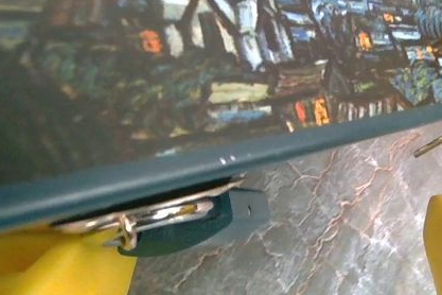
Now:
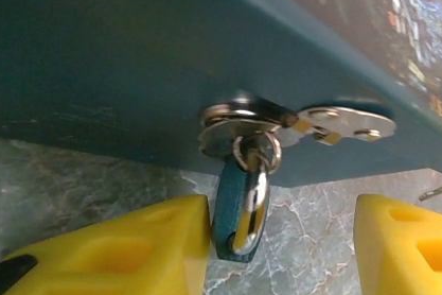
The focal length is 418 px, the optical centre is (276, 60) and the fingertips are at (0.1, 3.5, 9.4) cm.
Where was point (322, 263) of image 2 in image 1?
[334, 196]
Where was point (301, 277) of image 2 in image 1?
[306, 222]
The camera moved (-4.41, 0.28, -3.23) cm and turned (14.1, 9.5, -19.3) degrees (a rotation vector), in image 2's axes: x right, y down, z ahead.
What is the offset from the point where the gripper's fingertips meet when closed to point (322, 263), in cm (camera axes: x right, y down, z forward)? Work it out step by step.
Same point in image 1: (334, 196)
Lens distortion: small
With the camera's turn undone = (334, 196) rotated by (-14.1, -9.5, 19.3) degrees = (195, 322)
Shift in x = 195 − 322 = -127 px
Pixels from centre = 195 − 276 = -81 px
Depth = (focal length × move right − pixels from centre × move ahead) ÷ shift = (418 × (-4.41) − (-81) × (-3.23)) ÷ (-127) = (-1843.38 − 261.63) ÷ (-127) = -2105.01 ÷ (-127) = 16.6 cm
Right of the camera = (x − centre x) × depth ÷ focal length = (322 − 276) × 16.6 ÷ 418 = 1.8 cm
Down from the camera = (y − centre y) × depth ÷ focal length = (263 − 60) × 16.6 ÷ 418 = 8.1 cm
From the fingertips = (right, down, depth) − fingertips = (1.8, 8.1, 16.6) − (0.1, 3.5, 9.4) = (1.7, 4.6, 7.2) cm
If I closed now, would that point be between the fingertips? no
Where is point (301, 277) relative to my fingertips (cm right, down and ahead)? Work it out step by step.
Same point in image 1: (306, 222)
Lens distortion: small
With the camera's turn undone = (306, 222) rotated by (-14.1, -9.5, 19.3) degrees = (154, 346)
Shift in x = 154 − 301 = -147 px
Pixels from centre = 154 − 276 = -122 px
Depth = (focal length × move right − pixels from centre × move ahead) ÷ shift = (418 × (-4.41) − (-122) × (-3.23)) ÷ (-147) = (-1843.38 − 394.06) ÷ (-147) = -2237.44 ÷ (-147) = 15.2 cm
Right of the camera = (x − centre x) × depth ÷ focal length = (301 − 276) × 15.2 ÷ 418 = 0.9 cm
Down from the camera = (y − centre y) × depth ÷ focal length = (277 − 60) × 15.2 ÷ 418 = 7.9 cm
From the fingertips = (right, down, depth) − fingertips = (0.9, 7.9, 15.2) − (0.1, 3.5, 9.4) = (0.8, 4.4, 5.8) cm
If I closed now, would that point be between the fingertips? no
